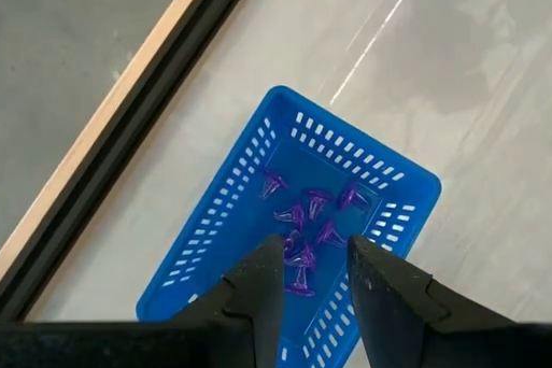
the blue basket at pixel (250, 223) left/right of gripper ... left
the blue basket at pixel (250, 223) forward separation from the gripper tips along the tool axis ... 4.9 inches
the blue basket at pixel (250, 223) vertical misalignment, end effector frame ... down by 2.0 inches
